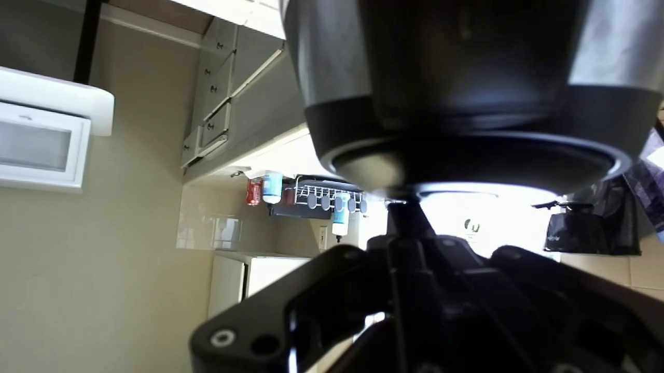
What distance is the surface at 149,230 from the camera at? ~2.03 metres
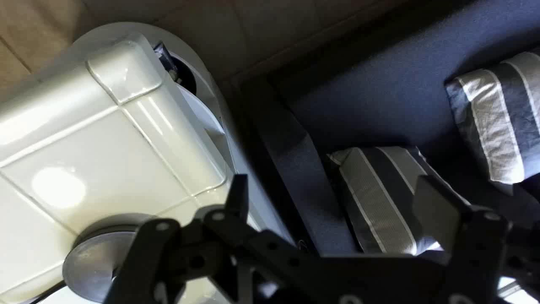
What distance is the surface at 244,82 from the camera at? ~0.94 metres
